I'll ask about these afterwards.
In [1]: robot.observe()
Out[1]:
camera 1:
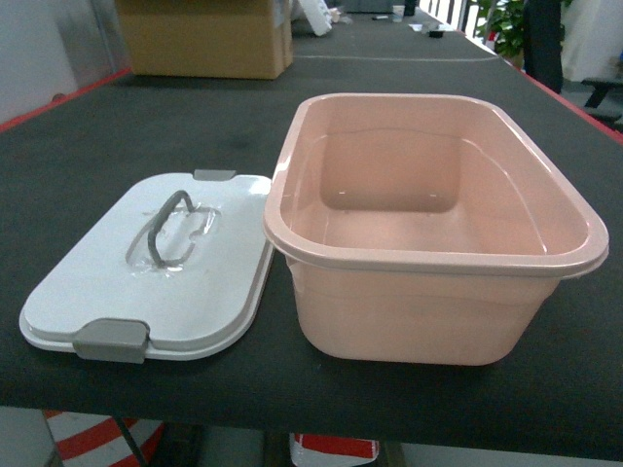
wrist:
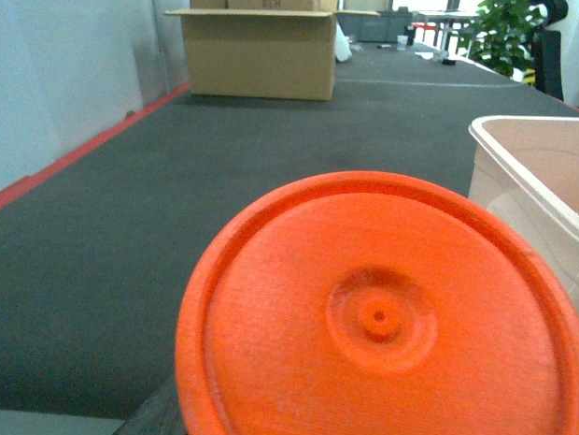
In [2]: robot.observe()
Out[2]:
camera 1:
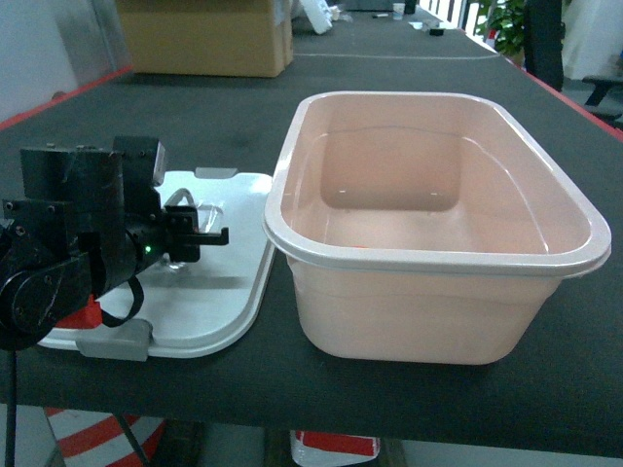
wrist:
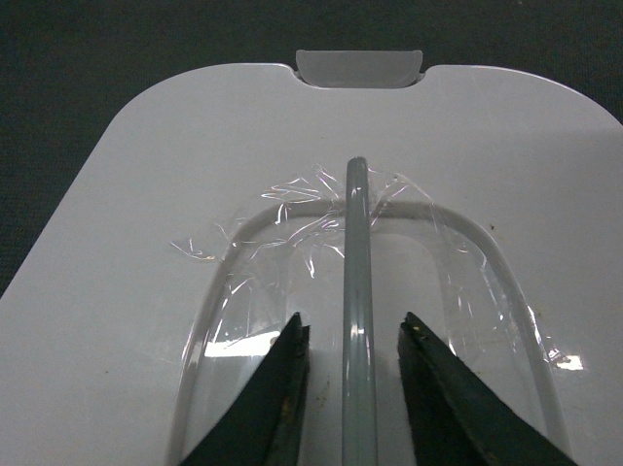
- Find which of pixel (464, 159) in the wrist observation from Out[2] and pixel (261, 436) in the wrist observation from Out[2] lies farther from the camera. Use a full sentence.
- Given pixel (464, 159) in the wrist observation from Out[2] and pixel (261, 436) in the wrist observation from Out[2], the farther one from the lens is pixel (464, 159) in the wrist observation from Out[2].
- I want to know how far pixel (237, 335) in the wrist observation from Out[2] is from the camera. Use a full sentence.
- Pixel (237, 335) in the wrist observation from Out[2] is at a depth of 0.118 meters.
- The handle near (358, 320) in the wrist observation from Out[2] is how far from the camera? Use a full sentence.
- Along the camera's viewing axis, the handle near (358, 320) in the wrist observation from Out[2] is 0.104 meters out.
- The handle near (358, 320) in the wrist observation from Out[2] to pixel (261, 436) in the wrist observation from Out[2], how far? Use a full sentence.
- The direct distance between the handle near (358, 320) in the wrist observation from Out[2] and pixel (261, 436) in the wrist observation from Out[2] works out to 0.048 meters.
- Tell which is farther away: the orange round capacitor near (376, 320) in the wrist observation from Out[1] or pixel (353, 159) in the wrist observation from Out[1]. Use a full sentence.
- Depth comparison of the orange round capacitor near (376, 320) in the wrist observation from Out[1] and pixel (353, 159) in the wrist observation from Out[1]: the farther is pixel (353, 159) in the wrist observation from Out[1].
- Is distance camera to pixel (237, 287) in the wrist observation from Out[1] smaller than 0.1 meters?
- Yes
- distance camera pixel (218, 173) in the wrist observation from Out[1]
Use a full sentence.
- Measured from the camera, pixel (218, 173) in the wrist observation from Out[1] is 0.716 meters away.
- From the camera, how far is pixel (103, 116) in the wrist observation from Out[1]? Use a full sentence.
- The distance between the camera and pixel (103, 116) in the wrist observation from Out[1] comes out to 0.950 meters.
